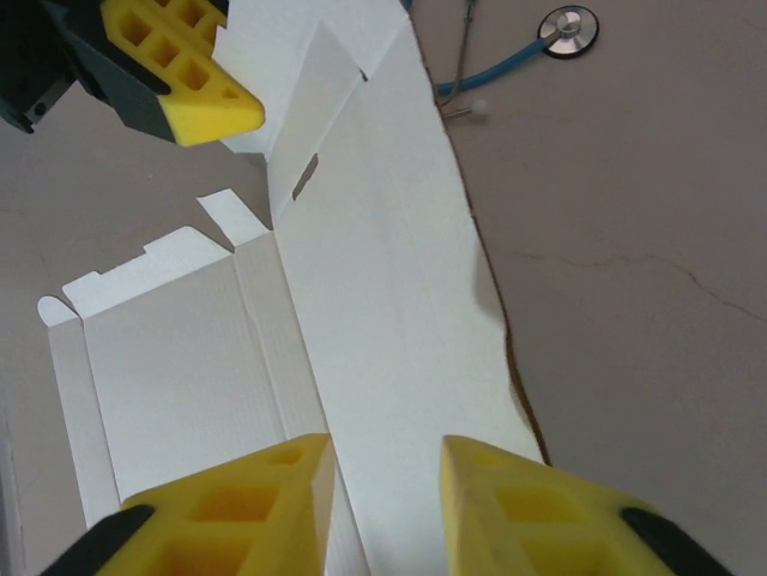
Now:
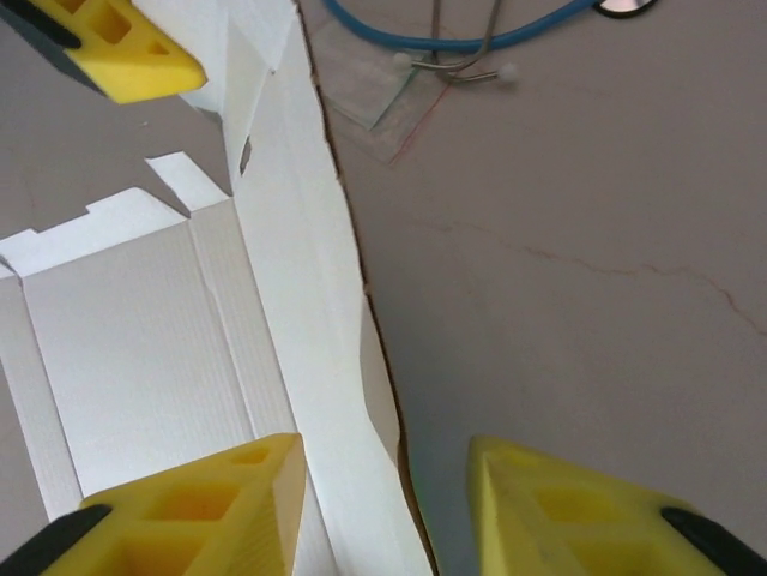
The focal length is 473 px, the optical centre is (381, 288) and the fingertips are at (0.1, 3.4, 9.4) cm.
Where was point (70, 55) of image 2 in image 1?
[160, 101]
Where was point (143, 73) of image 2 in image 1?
[214, 116]
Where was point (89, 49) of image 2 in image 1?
[176, 95]
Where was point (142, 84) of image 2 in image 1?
[209, 127]
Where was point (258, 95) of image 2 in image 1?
[338, 109]
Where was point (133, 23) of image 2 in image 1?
[211, 74]
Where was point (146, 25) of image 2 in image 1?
[221, 76]
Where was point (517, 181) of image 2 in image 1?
[499, 197]
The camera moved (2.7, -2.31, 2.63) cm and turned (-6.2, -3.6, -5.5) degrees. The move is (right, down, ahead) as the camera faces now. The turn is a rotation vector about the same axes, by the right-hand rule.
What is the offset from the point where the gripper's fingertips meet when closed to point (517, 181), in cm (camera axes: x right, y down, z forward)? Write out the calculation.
Same point in image 1: (499, 197)
Lens distortion: small
Without the rotation = (499, 197) rotated by (6.2, 3.6, 5.5) degrees = (546, 154)
Disparity in x = 546 - 517 = 29 px
Pixels from centre = 546 - 381 = 165 px
Depth = (focal length * move right - pixels from centre * move ahead) / disparity = (473 * 2.7 - 165 * 2.63) / 29 = (1277.1 - 433.95) / 29 = 843.15 / 29 = 29.1 cm
Right of the camera = (x - centre x) * depth / focal length = (517 - 381) * 29.1 / 473 = 8.4 cm
Down from the camera = (y - centre y) * depth / focal length = (181 - 288) * 29.1 / 473 = -6.6 cm
From the fingertips = (right, down, depth) - fingertips = (8.4, -6.6, 29.1) - (0.1, 3.4, 9.4) = (8.3, -10.0, 19.7) cm
Would the fingertips close on that exact spot? no
